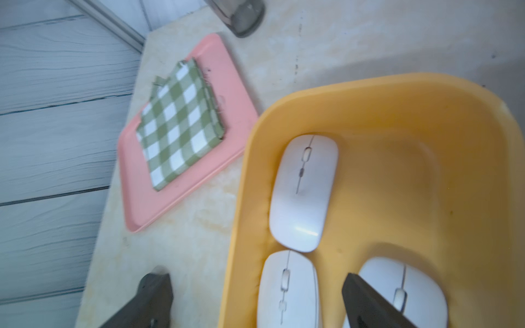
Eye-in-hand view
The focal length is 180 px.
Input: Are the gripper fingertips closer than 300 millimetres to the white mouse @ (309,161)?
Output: yes
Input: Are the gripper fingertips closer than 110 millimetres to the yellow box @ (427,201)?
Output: no
